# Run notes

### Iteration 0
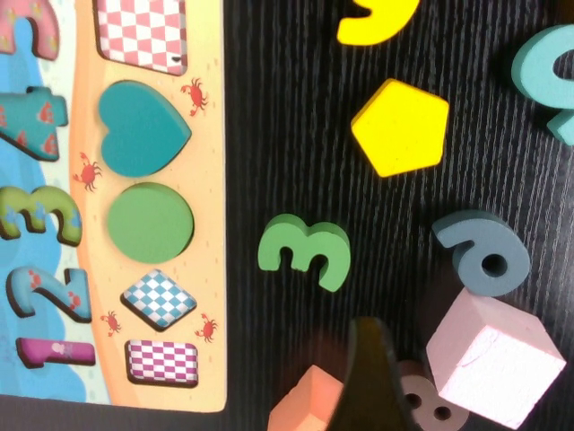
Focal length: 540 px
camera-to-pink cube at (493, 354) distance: 0.201 metres
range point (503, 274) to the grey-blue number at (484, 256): 0.011 metres

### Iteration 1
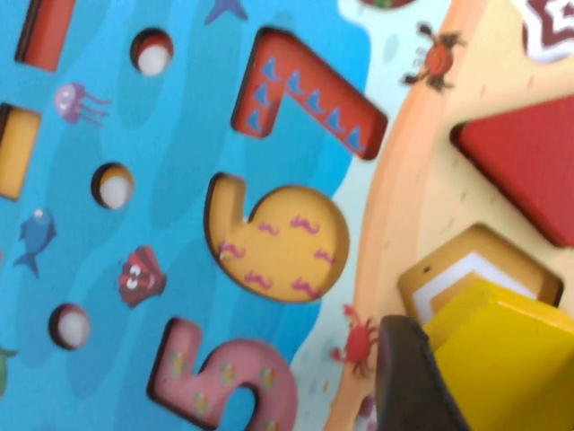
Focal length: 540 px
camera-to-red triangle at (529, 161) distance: 0.121 metres
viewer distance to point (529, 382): 0.108 metres
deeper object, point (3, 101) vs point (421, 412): Point (3, 101)

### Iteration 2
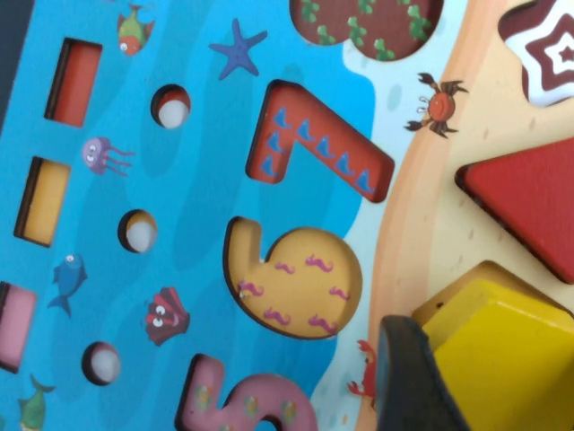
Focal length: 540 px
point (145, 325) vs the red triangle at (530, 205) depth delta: 0.029 metres
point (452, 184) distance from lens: 0.135 metres
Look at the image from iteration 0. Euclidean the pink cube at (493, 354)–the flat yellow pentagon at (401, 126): 0.090 metres
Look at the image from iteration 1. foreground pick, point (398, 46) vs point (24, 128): Point (398, 46)
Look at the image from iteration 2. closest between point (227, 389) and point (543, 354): Point (543, 354)
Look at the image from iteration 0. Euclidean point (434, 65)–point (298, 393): 0.147 metres
